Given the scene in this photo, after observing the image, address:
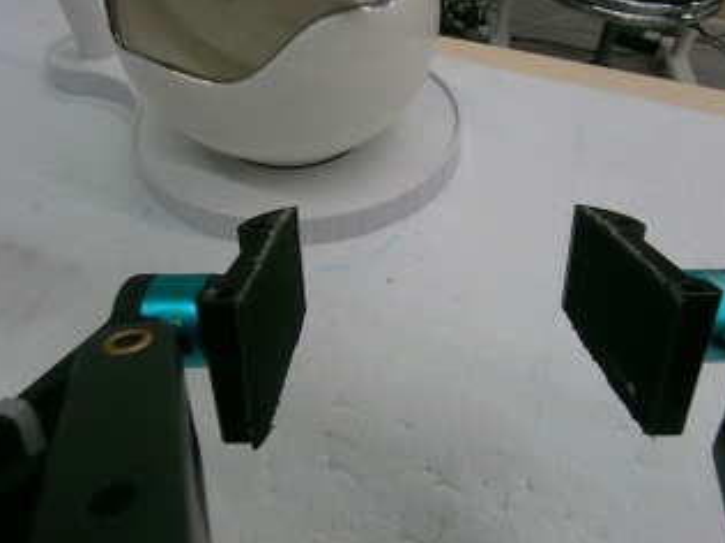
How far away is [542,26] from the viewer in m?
1.858

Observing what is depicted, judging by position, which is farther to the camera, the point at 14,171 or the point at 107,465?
the point at 14,171

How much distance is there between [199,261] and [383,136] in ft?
0.353

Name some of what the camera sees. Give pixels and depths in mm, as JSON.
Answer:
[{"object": "white egg-shaped bowl", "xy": [288, 100], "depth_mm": 181}]

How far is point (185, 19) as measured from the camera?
9.19 inches

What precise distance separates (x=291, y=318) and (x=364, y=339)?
8.5 cm

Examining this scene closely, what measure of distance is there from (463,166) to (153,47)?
0.496 feet

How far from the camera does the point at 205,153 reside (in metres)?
0.242

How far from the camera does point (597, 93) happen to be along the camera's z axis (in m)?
0.305

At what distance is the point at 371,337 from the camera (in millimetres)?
187

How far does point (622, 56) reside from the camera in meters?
1.715

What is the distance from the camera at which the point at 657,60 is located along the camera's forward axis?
1.683m

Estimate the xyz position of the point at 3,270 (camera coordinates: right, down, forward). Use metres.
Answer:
(-0.146, -0.001, 0.212)

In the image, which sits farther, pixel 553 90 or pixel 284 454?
pixel 553 90

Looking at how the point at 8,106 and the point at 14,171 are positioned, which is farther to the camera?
the point at 8,106

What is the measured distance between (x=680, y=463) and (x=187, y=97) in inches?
8.24

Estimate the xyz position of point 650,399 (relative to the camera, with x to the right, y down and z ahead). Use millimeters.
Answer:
(47, 21, 79)

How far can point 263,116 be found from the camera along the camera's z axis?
0.611ft
